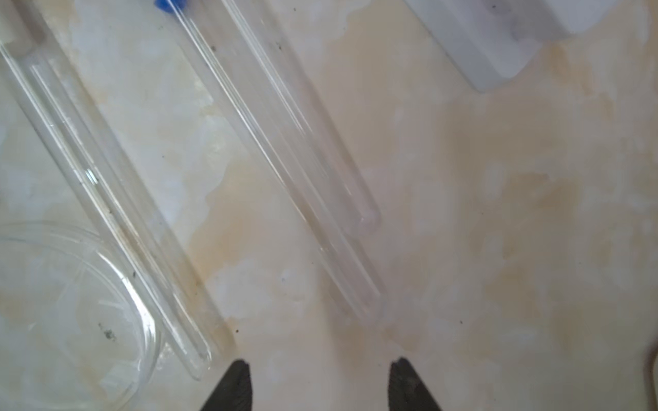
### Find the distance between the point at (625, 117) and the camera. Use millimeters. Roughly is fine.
164

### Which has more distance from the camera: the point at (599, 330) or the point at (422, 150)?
point at (599, 330)

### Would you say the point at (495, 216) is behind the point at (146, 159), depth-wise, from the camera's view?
yes

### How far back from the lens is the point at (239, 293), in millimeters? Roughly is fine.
151

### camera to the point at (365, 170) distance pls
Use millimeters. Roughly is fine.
148

